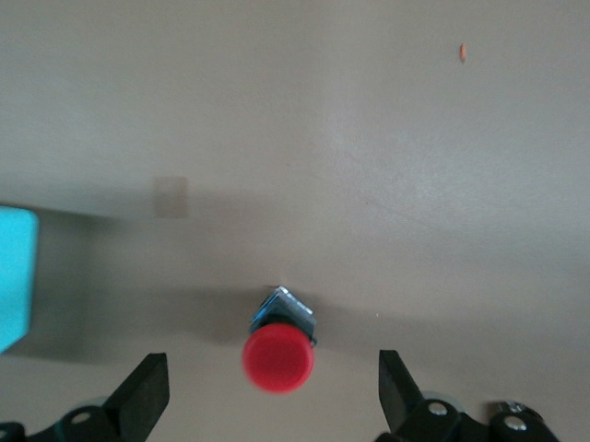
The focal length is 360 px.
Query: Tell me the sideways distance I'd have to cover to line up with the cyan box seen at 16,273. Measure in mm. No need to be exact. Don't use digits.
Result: left by one hundred seventy-four millimetres
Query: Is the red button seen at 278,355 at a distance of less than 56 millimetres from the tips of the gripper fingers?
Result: yes
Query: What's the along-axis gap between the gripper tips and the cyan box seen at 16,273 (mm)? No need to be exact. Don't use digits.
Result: sixty-nine millimetres
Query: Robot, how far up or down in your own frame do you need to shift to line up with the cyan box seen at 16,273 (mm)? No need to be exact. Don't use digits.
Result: up by twenty-four millimetres
